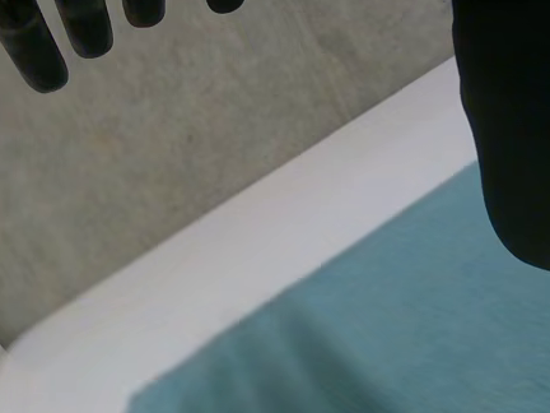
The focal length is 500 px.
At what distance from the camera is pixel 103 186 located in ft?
2.11

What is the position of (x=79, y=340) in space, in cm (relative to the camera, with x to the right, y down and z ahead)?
(-21.2, 14.6, 52.9)

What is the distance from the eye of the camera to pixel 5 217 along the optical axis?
61.6 centimetres

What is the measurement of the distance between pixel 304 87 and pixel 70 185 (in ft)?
1.12

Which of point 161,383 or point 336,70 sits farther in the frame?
point 336,70

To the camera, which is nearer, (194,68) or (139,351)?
(139,351)

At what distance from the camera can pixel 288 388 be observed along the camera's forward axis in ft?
0.99

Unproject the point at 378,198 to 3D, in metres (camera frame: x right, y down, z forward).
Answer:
(0.094, -0.008, 0.463)

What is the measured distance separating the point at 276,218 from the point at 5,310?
393 mm

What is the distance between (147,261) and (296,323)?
1.115 feet

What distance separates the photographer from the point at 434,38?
0.73 m

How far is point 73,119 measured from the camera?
2.015ft

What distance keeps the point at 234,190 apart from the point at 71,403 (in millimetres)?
355

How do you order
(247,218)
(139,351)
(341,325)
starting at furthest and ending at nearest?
(247,218) → (139,351) → (341,325)

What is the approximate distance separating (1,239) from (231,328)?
393 mm

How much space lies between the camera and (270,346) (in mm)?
348

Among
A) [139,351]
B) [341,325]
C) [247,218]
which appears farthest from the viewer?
[247,218]

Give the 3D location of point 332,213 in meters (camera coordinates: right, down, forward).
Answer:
(0.055, 0.007, 0.485)

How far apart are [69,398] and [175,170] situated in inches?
12.82

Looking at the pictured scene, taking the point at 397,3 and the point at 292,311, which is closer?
the point at 292,311

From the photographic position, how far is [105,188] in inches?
25.34

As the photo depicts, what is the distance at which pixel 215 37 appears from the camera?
2.113 feet

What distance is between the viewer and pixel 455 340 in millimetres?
271
